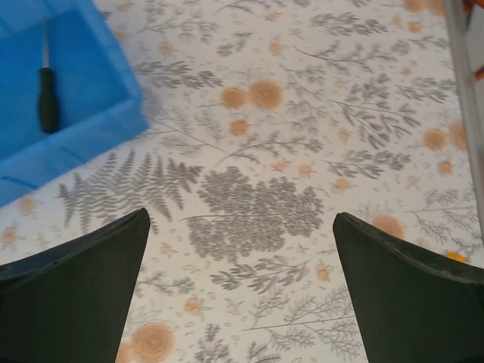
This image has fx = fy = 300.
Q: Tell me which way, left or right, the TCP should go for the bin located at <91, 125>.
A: It's left for the bin located at <91, 125>.
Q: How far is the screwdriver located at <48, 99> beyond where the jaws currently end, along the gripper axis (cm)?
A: 19.3 centimeters along the approach axis.
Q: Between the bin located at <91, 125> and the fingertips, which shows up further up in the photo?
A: In the photo, the bin located at <91, 125> appears further up.
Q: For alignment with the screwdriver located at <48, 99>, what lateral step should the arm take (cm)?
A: That's 21.4 centimeters left.
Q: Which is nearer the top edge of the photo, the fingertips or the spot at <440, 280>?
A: The fingertips are closer to the top edge than the spot at <440, 280>.
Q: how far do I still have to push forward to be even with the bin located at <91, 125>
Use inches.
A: 4.8 inches along the approach axis.
